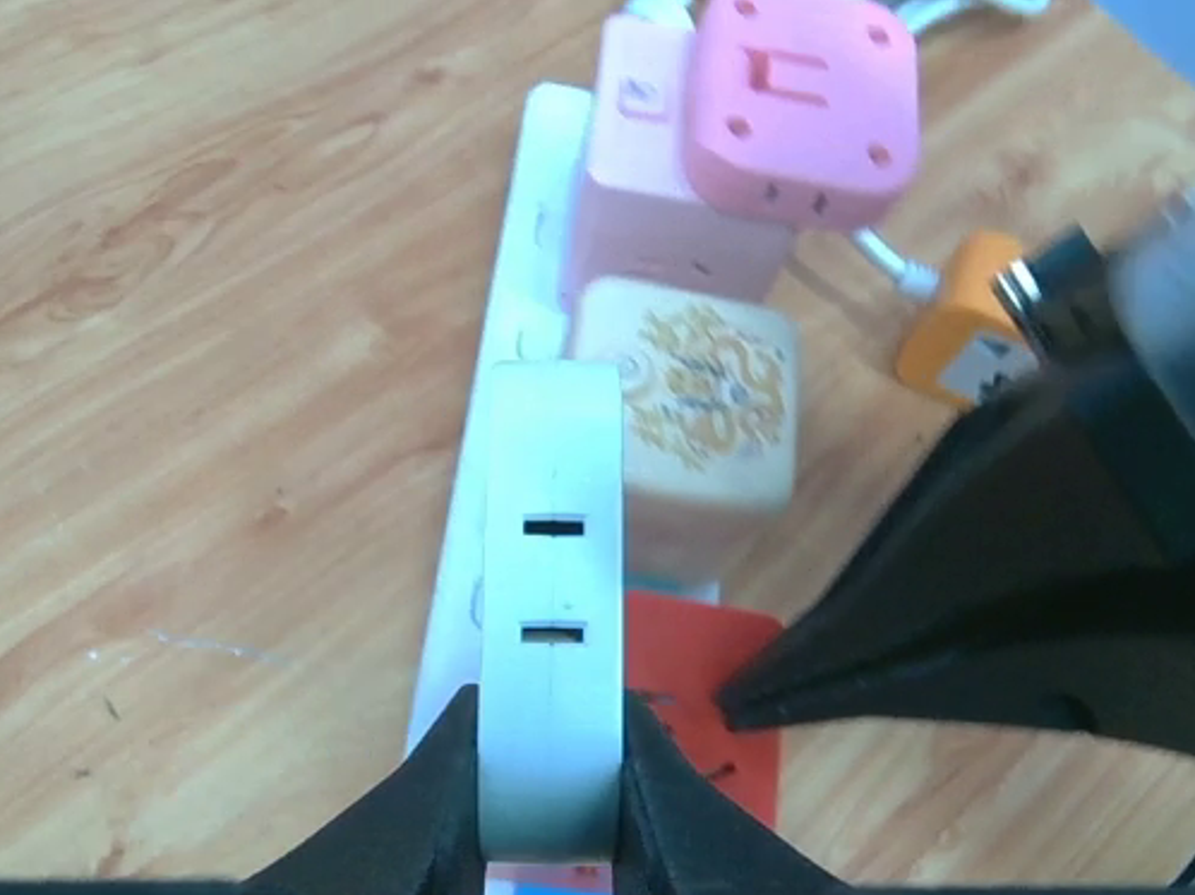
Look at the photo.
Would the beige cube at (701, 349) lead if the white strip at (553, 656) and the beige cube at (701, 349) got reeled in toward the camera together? no
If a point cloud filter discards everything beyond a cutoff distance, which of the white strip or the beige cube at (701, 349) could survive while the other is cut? the white strip
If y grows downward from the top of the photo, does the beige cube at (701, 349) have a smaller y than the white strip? yes
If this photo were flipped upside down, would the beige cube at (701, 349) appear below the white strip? yes
